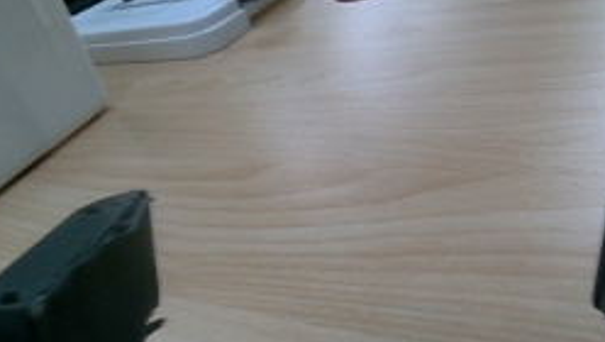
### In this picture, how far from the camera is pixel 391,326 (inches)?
6.2 in.

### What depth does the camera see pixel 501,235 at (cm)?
17.6 cm.

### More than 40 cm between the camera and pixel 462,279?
No.

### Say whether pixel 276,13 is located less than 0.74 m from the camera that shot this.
Yes.

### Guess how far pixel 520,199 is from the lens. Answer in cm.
18.8 cm.

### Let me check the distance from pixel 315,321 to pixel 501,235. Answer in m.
0.069 m.

